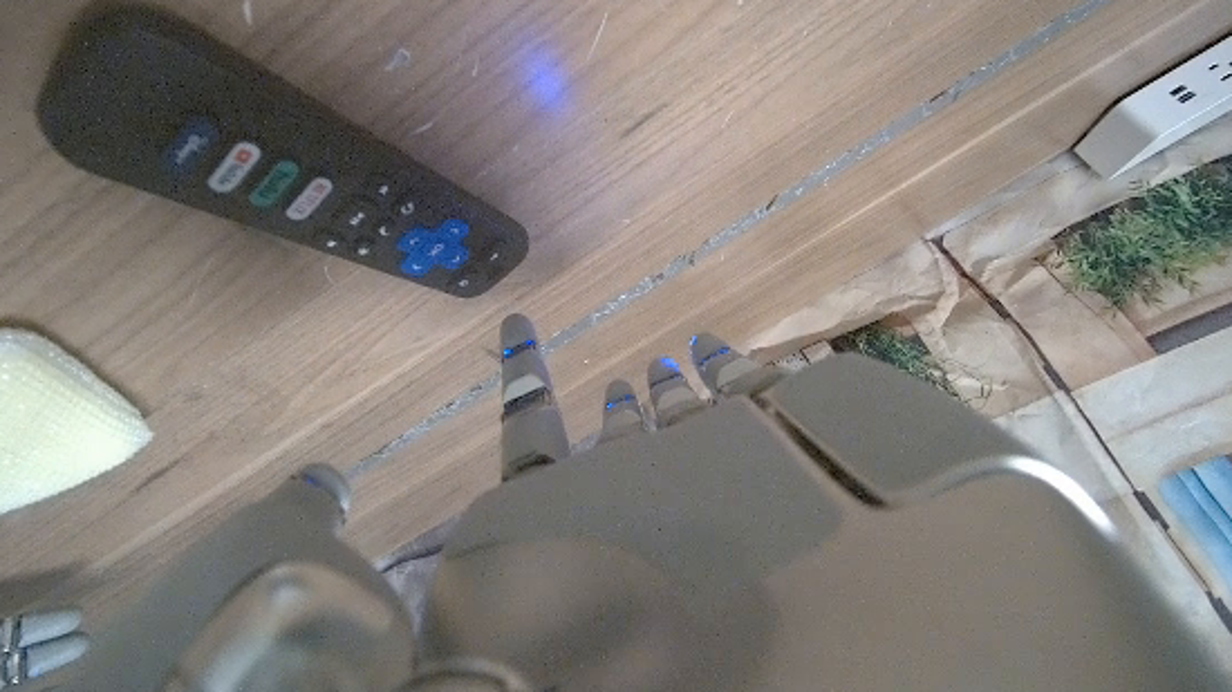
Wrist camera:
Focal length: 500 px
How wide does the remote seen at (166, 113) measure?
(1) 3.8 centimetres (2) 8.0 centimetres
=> (1)
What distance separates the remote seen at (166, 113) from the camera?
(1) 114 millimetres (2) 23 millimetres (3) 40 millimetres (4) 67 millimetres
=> (1)
